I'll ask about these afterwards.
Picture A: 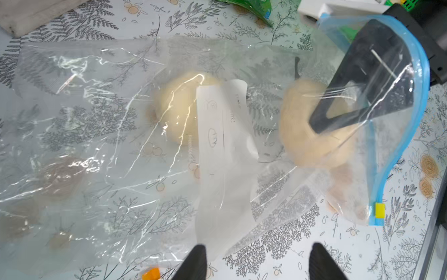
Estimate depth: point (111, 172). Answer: ~0.250 m
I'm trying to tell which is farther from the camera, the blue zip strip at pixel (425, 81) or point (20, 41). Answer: Point (20, 41)
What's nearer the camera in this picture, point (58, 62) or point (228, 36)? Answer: Point (58, 62)
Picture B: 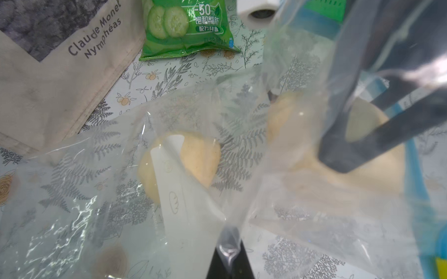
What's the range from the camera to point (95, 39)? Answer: ~0.237 m
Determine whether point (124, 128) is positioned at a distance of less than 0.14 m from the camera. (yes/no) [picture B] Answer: No
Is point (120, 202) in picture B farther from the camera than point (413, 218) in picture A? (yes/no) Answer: No
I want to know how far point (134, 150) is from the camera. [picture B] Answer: ~0.239 m
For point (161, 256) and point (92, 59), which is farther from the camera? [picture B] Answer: Point (92, 59)
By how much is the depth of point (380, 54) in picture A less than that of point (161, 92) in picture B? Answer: 0.130 m
